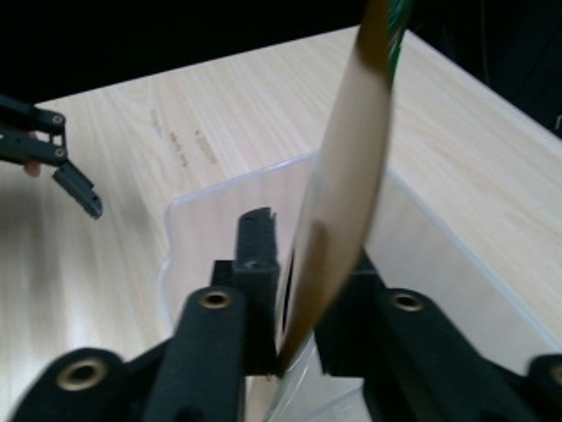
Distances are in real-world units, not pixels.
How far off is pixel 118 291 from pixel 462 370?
10.05 inches

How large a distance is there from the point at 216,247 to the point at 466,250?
0.137m

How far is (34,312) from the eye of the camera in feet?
0.825

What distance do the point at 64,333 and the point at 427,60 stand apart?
0.469 metres

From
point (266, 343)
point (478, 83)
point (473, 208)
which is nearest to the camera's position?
point (266, 343)

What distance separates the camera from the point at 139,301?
0.855ft

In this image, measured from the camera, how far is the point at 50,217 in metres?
0.302

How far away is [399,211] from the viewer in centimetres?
22.2

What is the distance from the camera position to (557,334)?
0.264 metres

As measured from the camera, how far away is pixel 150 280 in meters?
0.271

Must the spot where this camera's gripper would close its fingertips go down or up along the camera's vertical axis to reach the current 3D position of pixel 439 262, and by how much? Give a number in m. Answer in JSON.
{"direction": "down", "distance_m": 0.020}

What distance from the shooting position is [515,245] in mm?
307

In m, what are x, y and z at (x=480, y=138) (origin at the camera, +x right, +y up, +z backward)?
(0.191, 0.070, -0.383)

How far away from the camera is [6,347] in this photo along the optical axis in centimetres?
23.6

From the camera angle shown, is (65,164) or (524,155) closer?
(65,164)

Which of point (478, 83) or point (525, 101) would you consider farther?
point (525, 101)

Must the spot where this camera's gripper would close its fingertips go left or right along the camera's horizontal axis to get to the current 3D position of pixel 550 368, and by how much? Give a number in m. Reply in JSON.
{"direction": "right", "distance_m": 0.039}

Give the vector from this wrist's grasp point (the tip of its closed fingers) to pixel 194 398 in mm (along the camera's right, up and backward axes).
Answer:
(-11, -17, 66)

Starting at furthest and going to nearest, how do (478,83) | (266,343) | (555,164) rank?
(478,83) → (555,164) → (266,343)

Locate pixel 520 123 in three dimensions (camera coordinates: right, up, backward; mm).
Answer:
(239, 87, -401)

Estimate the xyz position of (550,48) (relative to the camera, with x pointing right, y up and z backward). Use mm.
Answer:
(777, 471, -1165)

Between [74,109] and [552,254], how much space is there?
455 mm

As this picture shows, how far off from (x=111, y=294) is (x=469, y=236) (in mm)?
274

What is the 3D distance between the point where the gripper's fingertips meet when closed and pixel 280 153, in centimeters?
25.1

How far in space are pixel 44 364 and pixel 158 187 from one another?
0.521ft

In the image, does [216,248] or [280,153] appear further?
[280,153]

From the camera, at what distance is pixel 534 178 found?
0.353 meters
